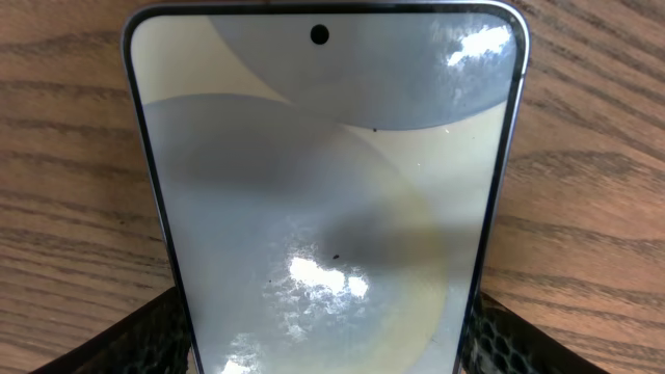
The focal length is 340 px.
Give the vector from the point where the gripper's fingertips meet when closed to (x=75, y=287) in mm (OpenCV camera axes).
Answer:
(-73, -5, 0)

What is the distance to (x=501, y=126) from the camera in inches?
2.57

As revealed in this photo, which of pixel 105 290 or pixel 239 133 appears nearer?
pixel 239 133

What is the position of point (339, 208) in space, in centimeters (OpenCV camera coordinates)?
(0.1, 0.4, 7.3)

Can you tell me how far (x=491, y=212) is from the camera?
0.241ft

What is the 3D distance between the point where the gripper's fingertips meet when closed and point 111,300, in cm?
6.4

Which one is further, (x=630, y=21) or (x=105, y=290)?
(x=105, y=290)

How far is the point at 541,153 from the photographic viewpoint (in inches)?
3.02

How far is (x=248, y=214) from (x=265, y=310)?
0.089ft

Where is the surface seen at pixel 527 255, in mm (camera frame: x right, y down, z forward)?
(51, 18, 88)

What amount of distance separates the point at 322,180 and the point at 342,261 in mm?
21

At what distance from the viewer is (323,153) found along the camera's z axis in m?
0.068

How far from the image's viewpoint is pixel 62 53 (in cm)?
7.0

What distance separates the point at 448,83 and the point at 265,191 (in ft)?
0.138

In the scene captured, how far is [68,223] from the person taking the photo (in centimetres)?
8.7

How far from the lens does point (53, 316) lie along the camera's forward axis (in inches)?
3.95

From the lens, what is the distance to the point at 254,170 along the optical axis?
70 millimetres

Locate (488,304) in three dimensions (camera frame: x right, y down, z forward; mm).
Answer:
(38, 29, 82)

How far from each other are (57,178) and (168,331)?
0.046m

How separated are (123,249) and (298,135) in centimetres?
6.1

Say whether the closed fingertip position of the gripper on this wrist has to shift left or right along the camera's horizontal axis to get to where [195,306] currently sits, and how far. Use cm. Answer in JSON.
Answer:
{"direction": "left", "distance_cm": 3.4}

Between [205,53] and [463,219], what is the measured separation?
0.062 meters

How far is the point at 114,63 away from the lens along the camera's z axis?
7.1 centimetres
